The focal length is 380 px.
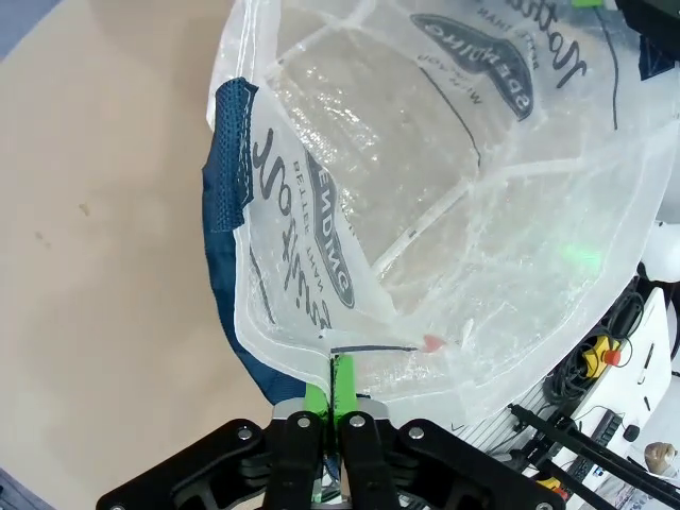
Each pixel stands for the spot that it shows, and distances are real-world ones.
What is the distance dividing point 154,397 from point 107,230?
18.2 cm

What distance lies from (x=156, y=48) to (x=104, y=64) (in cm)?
5.4

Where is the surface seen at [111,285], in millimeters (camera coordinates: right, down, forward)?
(-231, 9, 326)

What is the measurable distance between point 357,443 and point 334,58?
355mm

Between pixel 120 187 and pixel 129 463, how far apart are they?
31.3cm

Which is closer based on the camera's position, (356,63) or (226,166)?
(226,166)

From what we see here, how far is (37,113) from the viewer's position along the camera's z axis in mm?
258

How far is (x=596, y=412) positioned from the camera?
2.520 feet

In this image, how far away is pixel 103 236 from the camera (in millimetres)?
314

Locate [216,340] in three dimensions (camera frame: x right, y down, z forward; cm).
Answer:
(-13.5, 6.6, 37.4)

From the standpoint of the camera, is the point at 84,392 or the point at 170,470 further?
the point at 84,392

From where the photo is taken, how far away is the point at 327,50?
33.1 cm

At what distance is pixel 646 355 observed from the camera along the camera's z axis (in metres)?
0.84

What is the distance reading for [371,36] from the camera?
332mm

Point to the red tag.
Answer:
[432,342]

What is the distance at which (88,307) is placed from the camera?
12.66 inches

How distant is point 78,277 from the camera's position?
1.024 feet

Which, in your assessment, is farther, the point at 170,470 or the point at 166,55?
the point at 166,55
